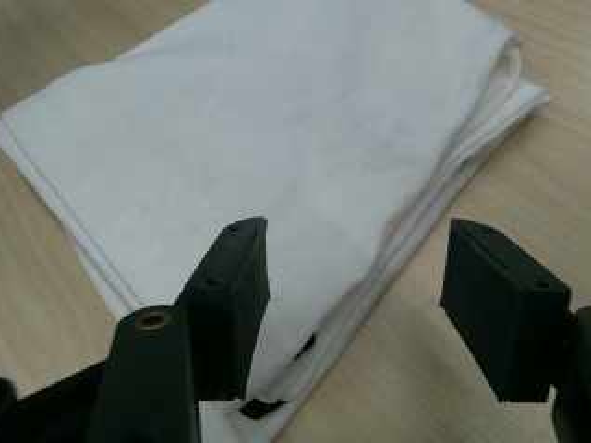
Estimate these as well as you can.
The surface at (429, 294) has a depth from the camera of 134 mm.
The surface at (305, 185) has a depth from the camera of 147 mm.
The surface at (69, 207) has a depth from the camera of 156 mm.
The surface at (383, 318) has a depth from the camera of 134 mm.
